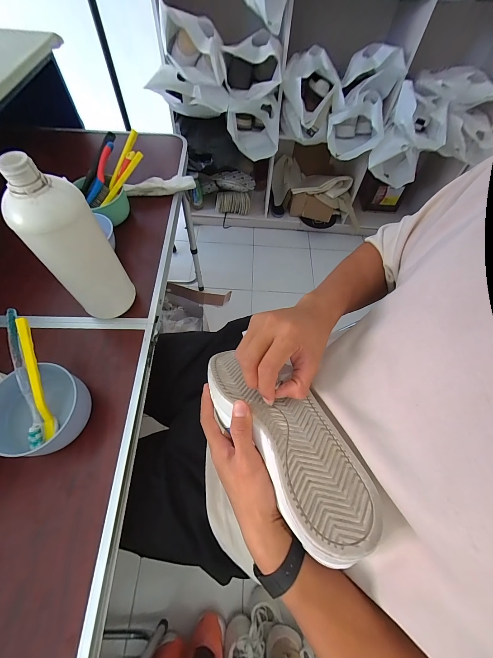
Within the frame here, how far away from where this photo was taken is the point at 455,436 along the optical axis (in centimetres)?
18.5

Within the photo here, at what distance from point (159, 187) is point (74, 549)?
62.4 centimetres

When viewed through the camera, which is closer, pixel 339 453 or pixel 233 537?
pixel 339 453

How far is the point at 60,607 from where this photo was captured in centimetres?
27.0

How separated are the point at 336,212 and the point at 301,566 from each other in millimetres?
1357

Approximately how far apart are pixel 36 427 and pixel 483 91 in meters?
1.43

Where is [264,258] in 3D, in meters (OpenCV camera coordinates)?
(0.086, -0.340, 1.324)

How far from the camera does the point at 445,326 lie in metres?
0.21

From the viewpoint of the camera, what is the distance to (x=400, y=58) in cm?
86.2

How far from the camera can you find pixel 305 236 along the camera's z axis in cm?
141.2

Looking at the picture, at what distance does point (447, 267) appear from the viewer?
0.773ft

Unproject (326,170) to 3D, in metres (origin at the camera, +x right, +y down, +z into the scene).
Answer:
(0.405, -0.799, 1.394)

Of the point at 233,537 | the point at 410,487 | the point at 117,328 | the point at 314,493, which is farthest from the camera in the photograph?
the point at 117,328

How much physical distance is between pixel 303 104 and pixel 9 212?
102.4 centimetres

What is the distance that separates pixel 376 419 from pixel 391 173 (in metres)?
1.18

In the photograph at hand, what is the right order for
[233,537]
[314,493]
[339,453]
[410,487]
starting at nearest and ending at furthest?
1. [410,487]
2. [314,493]
3. [339,453]
4. [233,537]

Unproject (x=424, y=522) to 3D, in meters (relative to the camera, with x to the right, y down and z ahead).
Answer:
(0.126, 0.138, 0.188)

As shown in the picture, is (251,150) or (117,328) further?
(251,150)

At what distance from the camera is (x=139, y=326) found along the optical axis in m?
0.44

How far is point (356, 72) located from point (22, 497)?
131.7 cm

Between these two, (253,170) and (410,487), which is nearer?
(410,487)

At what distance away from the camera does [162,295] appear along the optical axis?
0.49 m

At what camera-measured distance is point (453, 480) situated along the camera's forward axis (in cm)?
17.8
